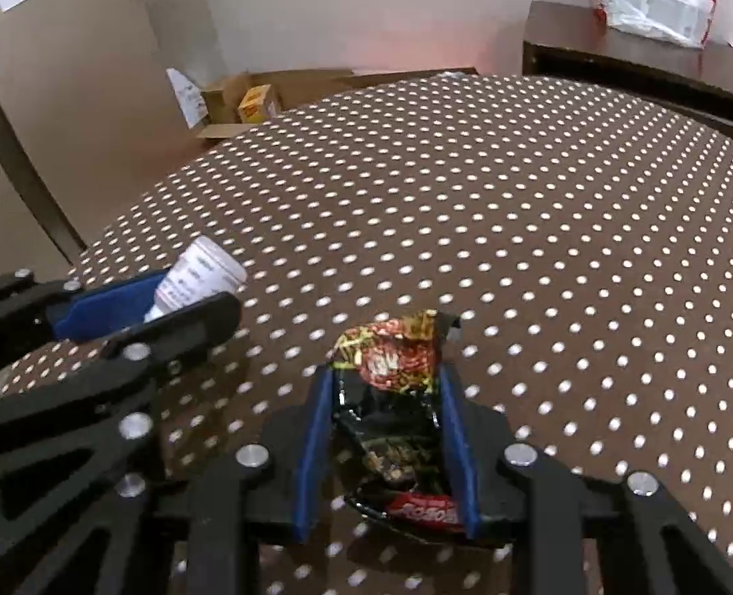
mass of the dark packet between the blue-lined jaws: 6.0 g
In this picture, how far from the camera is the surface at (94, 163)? Approx. 72.3 cm
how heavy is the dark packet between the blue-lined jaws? 6.0 g
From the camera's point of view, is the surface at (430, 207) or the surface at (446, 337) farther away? The surface at (430, 207)
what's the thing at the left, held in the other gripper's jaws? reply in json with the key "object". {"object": "small white cylinder with printed text"}
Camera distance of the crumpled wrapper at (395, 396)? Approx. 11.8 cm
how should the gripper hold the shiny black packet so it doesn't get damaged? gently, without squeezing hard
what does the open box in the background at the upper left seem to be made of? it looks like it's made of brown cardboard.
